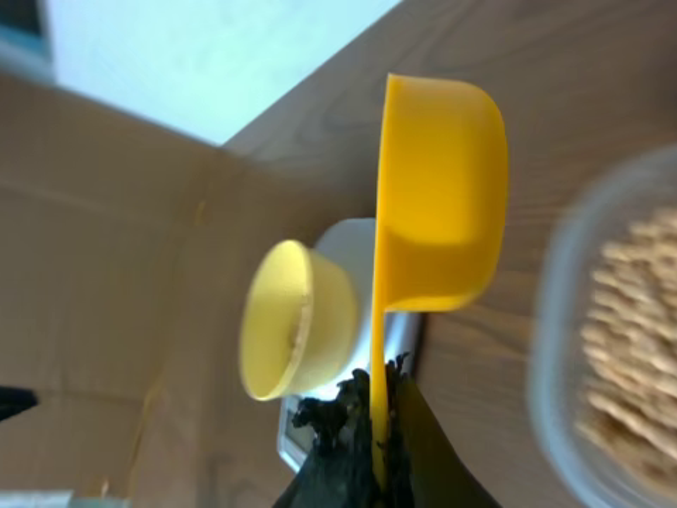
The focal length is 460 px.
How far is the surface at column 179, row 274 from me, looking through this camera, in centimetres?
Somewhere near 107.0 cm.

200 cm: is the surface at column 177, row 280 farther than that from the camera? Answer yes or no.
no

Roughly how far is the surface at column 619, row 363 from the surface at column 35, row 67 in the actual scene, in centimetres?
Straight line: 115.8 cm.

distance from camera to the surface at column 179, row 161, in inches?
I'd estimate 42.7 in.

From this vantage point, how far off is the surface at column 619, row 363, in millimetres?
Roughly 149 mm.

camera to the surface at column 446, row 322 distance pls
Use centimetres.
That's 30.4 cm.

